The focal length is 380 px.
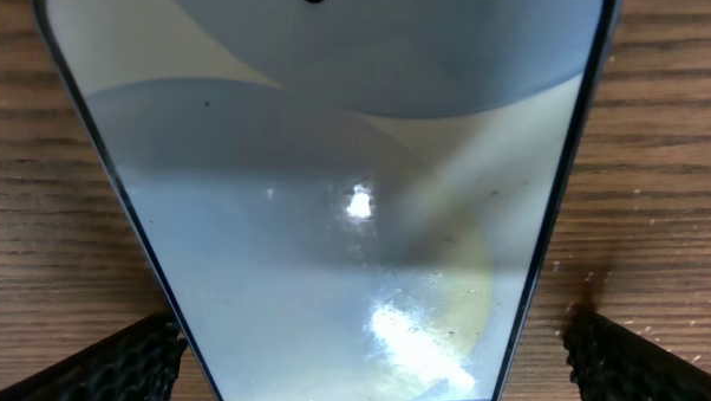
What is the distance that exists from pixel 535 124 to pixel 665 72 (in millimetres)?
21

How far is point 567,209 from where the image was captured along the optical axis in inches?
2.93

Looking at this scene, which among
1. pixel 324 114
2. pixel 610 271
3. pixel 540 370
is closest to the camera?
pixel 324 114

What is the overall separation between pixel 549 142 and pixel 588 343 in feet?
0.173

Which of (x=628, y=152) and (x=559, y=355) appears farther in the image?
(x=559, y=355)

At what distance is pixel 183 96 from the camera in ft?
0.205

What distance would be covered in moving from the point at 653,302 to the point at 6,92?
139mm

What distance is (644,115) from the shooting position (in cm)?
6.3

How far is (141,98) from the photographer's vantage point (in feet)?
0.207

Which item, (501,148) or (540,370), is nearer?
(501,148)

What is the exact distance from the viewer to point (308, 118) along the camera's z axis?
0.210 feet

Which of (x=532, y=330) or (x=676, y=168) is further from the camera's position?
(x=532, y=330)

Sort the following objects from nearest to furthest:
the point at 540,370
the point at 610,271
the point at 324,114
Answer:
the point at 324,114 → the point at 610,271 → the point at 540,370

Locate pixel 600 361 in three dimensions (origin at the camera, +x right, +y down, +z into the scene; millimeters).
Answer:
(54, 36, 83)

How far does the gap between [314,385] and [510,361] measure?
0.053 metres

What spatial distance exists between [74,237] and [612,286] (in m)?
0.120

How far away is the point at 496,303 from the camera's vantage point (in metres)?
0.088

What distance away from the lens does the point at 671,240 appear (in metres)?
0.078

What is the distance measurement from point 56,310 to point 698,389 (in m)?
0.136

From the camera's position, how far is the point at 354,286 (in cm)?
8.5

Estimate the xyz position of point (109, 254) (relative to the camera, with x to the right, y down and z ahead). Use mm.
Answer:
(-55, 12, 86)

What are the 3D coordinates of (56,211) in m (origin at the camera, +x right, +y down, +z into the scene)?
(-0.061, 0.002, 0.079)

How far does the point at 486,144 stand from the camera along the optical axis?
66 millimetres
